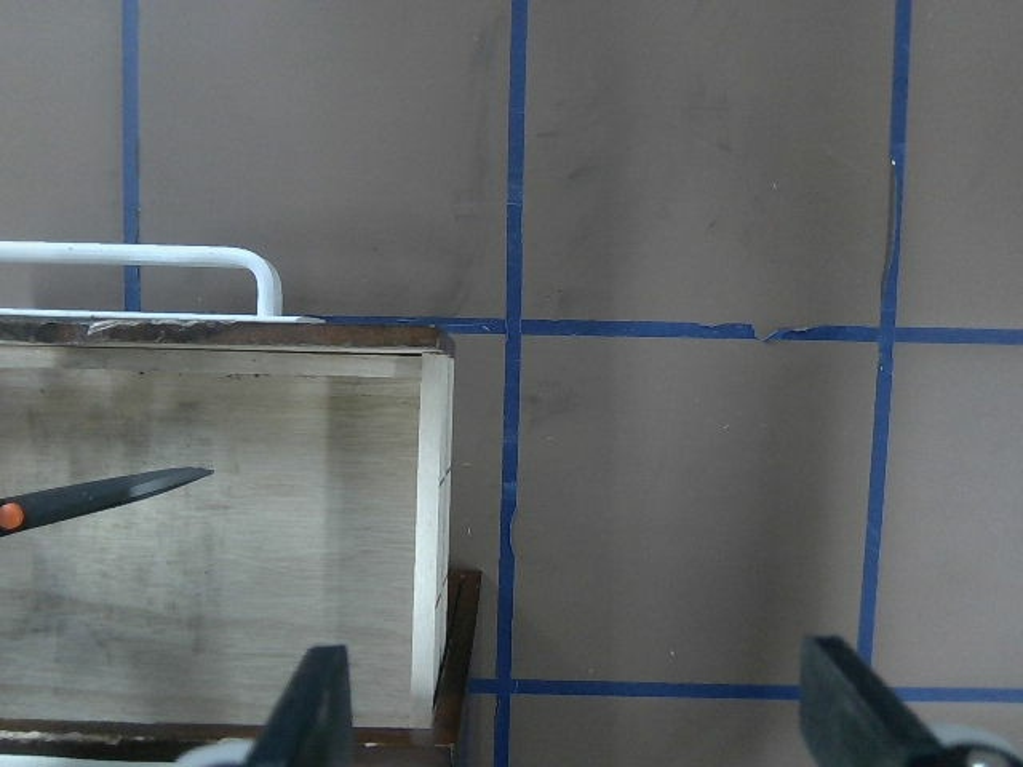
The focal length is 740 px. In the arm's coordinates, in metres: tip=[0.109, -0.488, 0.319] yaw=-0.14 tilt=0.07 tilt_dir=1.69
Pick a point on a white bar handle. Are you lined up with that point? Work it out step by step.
White bar handle: pixel (104, 254)
Where the gripper would land: (544, 459)
Error right in the image ≈ -0.189 m
Error up in the image ≈ 0.112 m
Image right, in the arm's axes = (cos(yaw), sin(yaw)) = (cos(-0.14), sin(-0.14)) = (0.990, -0.140)
Image up, in the arm's axes = (-sin(yaw), cos(yaw)) = (0.140, 0.990)
Move = error right * image right + error up * image up = -0.189 * (0.990, -0.140) + 0.112 * (0.140, 0.990) = (-0.171, 0.137) m
Goal = tip + move = (0.109, -0.488) + (-0.171, 0.137) = (-0.062, -0.351) m
Length of the move = sqrt((-0.171)^2 + 0.137^2) = 0.219 m
Lined up (within 0.02 m)? 0.219 >= 0.02, so no
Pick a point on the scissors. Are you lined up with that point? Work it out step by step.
Scissors: pixel (34, 510)
Where the gripper would land: (544, 459)
Error right in the image ≈ -0.205 m
Error up in the image ≈ 0.007 m (measured parallel to the ground, though from here the point appears below the landing spot)
Image right, in the arm's axes = (cos(yaw), sin(yaw)) = (cos(-0.14), sin(-0.14)) = (0.990, -0.140)
Image up, in the arm's axes = (-sin(yaw), cos(yaw)) = (0.140, 0.990)
Move = error right * image right + error up * image up = -0.205 * (0.990, -0.140) + 0.007 * (0.140, 0.990) = (-0.202, 0.036) m
Goal = tip + move = (0.109, -0.488) + (-0.202, 0.036) = (-0.093, -0.452) m
Length of the move = sqrt((-0.202)^2 + 0.036^2) = 0.205 m
Lined up (within 0.02 m)? 0.205 >= 0.02, so no
